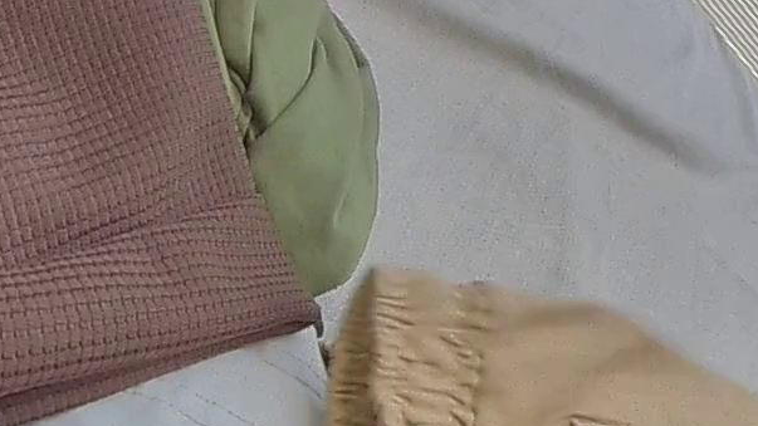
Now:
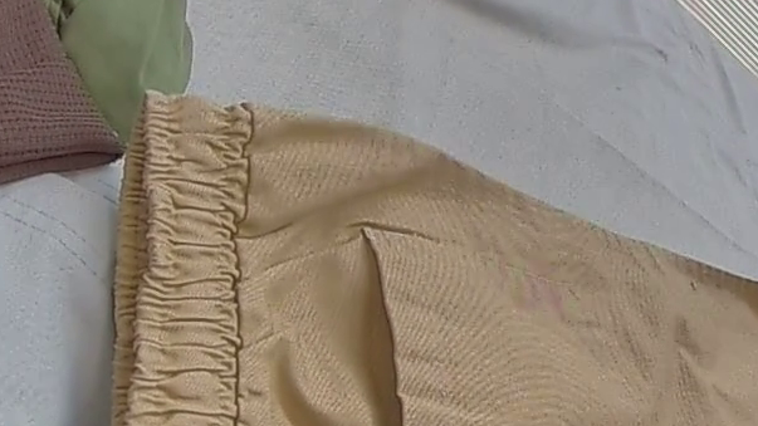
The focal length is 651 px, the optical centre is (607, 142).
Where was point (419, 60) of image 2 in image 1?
[583, 188]
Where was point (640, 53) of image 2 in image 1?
out of view
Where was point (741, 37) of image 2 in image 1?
out of view
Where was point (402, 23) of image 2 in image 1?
[567, 143]
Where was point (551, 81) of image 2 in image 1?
[696, 213]
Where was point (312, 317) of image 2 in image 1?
out of view
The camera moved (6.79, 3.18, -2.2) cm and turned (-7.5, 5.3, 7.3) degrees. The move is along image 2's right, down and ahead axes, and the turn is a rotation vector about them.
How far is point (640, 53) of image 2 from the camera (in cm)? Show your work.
Same point in image 1: out of view, so can't triangulate
Depth by eye: about 73.0 cm
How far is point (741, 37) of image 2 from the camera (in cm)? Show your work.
Same point in image 1: out of view, so can't triangulate
Depth by eye: about 135.1 cm
